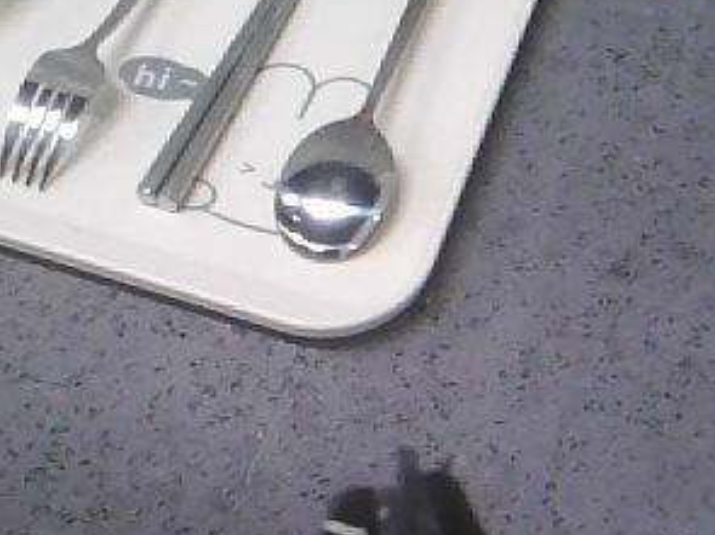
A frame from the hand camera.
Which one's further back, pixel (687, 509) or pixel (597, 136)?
Pixel (597, 136)
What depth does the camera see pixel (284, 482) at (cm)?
32.8 centimeters
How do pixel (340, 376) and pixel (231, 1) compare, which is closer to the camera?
Pixel (340, 376)
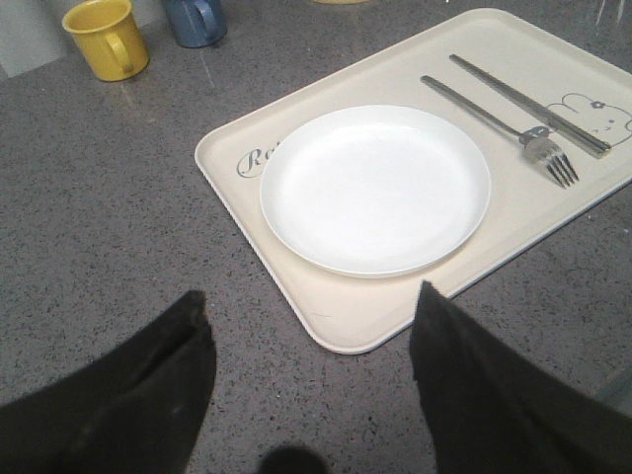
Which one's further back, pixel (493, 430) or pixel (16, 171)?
Pixel (16, 171)
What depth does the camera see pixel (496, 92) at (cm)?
47.1 centimeters
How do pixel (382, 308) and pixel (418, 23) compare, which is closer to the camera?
Pixel (382, 308)
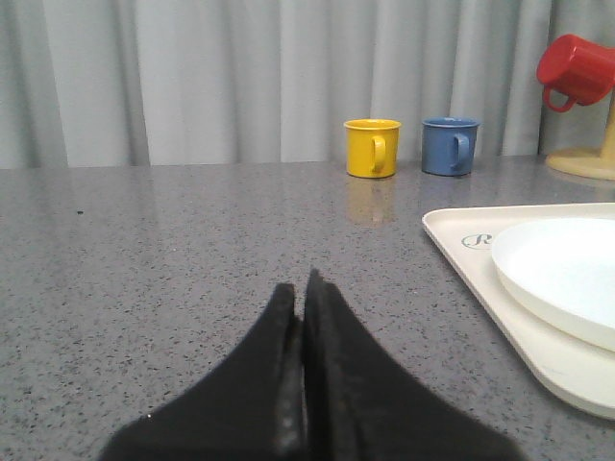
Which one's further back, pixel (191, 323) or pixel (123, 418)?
Pixel (191, 323)
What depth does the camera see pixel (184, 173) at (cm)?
66.6 centimeters
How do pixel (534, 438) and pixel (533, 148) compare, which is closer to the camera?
Pixel (534, 438)
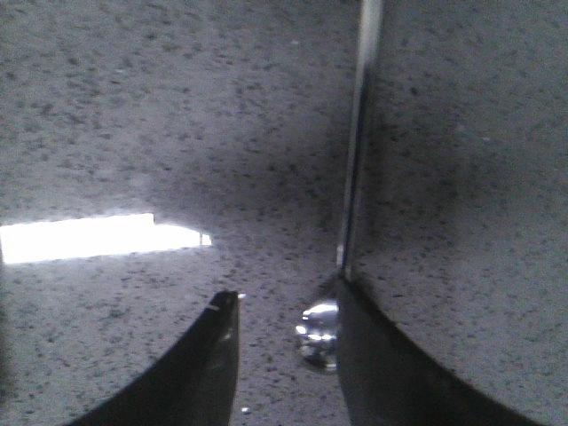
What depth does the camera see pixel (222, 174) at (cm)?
18.6 centimeters
